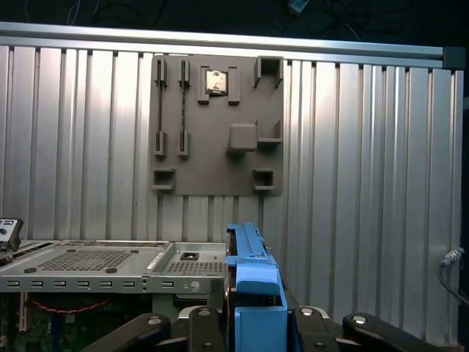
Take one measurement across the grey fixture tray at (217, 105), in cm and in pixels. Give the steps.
Actual size ~ 21.8 cm
Edges: (215, 195), (217, 56)
Size in the image = sqrt((217 - 215)**2 + (195 - 56)**2) = 139 px
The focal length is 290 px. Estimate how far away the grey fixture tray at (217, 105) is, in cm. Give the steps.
Depth = focal length * actual size / size in the image = 290 * 21.8 / 139 = 45.5 cm
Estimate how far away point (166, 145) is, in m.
0.45
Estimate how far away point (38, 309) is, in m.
0.42
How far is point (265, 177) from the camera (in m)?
0.43
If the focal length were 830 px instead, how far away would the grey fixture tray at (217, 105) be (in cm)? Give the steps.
Depth = focal length * actual size / size in the image = 830 * 21.8 / 139 = 130.2 cm
